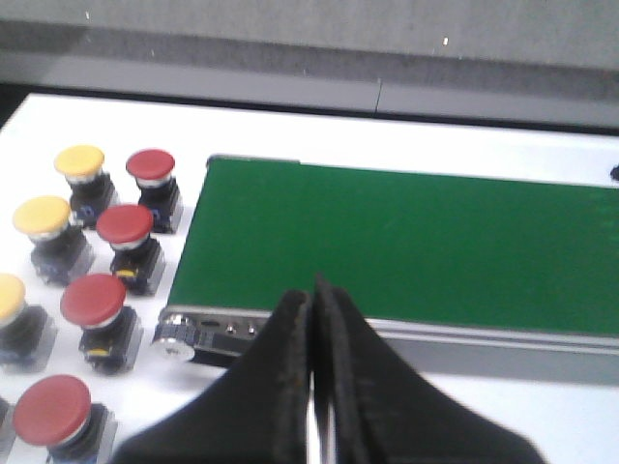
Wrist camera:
[request] If you swept your eyes down from the top edge of the picture, which of the yellow mushroom-capped pushbutton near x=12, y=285 or the red button near x=52, y=410 would you come to first?
A. the yellow mushroom-capped pushbutton B. the red button
[reply] A.
[request] With scissors working down from the picture's top, which of the yellow button near x=44, y=215 or the yellow mushroom-capped pushbutton do they reach first?
A. the yellow mushroom-capped pushbutton B. the yellow button
[reply] B.
[request] Is the claim 'the red button near x=52, y=410 is not on the right side of the photo' correct?
A. yes B. no
[reply] A.
[request] Which side of the image is free of the yellow mushroom-capped pushbutton, left or right?
A. left B. right
[reply] B.
